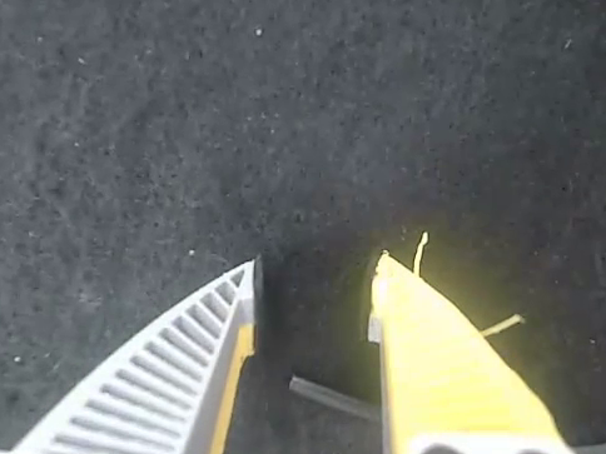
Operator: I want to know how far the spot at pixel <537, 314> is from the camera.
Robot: 4.8in
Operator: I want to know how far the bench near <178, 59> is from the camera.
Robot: 4.4in
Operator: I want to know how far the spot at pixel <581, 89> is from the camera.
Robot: 4.5in
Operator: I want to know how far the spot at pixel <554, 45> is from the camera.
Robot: 4.4in
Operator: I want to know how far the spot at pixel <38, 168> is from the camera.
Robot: 4.5in
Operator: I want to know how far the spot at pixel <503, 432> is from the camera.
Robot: 3.0in
